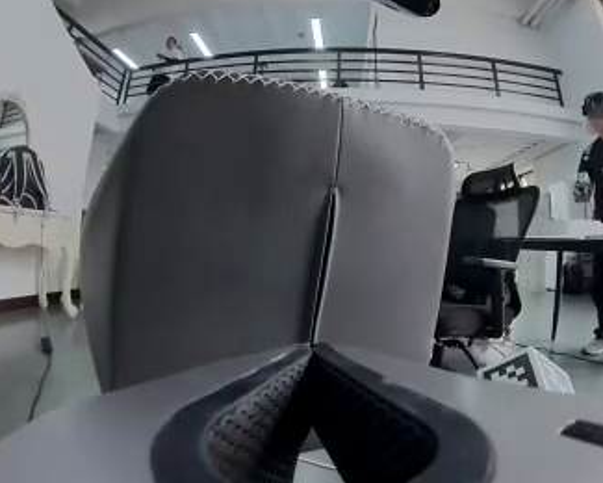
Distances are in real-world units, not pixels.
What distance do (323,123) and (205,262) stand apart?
12.7cm

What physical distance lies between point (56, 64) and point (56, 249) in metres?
1.33

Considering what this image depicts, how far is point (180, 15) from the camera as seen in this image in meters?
3.20

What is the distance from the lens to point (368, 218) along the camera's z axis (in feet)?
0.71

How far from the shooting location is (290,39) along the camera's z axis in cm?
376.5

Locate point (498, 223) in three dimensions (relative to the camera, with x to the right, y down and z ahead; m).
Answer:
(0.827, -0.054, 1.039)

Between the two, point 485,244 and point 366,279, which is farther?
point 485,244

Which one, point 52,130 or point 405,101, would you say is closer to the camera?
point 52,130

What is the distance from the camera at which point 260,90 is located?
16.6cm

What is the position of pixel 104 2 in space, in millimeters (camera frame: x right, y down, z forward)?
(-3252, -3730, 3002)

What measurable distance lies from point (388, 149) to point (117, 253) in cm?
21.3

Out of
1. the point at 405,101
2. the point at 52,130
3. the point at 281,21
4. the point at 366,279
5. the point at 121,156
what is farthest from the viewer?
the point at 281,21

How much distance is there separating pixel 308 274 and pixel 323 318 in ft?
0.14

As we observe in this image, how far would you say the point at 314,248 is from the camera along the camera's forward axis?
0.682 ft

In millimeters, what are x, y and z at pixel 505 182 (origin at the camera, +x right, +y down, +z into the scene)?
(897, -234, 1049)

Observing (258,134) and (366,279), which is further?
(366,279)

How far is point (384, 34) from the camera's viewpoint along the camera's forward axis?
301.5 cm

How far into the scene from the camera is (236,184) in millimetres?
178

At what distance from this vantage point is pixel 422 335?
283 millimetres

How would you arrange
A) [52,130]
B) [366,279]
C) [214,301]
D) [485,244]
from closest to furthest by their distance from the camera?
[214,301] → [366,279] → [485,244] → [52,130]

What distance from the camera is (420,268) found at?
25.3cm

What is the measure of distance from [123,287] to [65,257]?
6.494 ft

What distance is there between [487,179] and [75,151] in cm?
274.3
